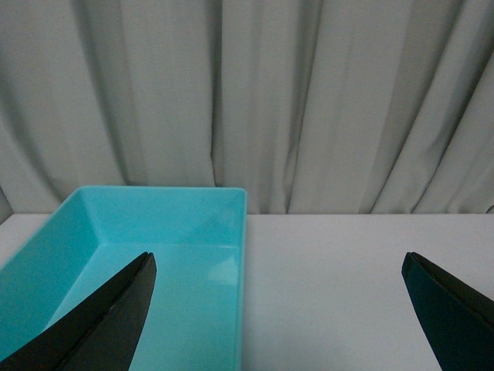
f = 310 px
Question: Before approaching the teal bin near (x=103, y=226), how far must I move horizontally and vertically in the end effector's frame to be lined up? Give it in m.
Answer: left by 0.227 m; down by 0.213 m

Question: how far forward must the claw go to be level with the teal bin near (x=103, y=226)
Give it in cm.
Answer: 30.1 cm

